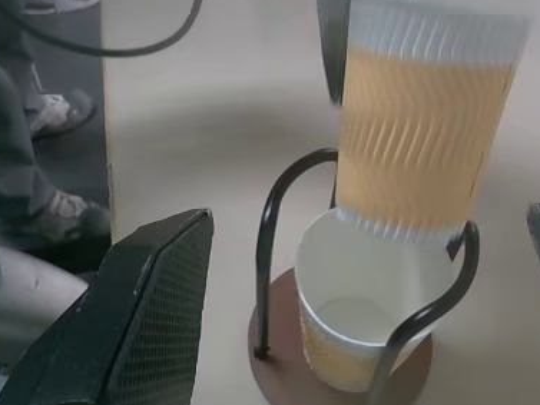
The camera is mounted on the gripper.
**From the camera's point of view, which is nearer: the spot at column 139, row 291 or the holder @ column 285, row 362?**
spot at column 139, row 291

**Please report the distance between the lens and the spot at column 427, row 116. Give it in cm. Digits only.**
17.2

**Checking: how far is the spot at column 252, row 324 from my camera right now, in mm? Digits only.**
326

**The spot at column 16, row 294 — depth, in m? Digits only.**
0.457

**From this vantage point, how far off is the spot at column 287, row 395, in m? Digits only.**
0.305

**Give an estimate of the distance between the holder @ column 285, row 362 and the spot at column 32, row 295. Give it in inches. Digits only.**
9.8

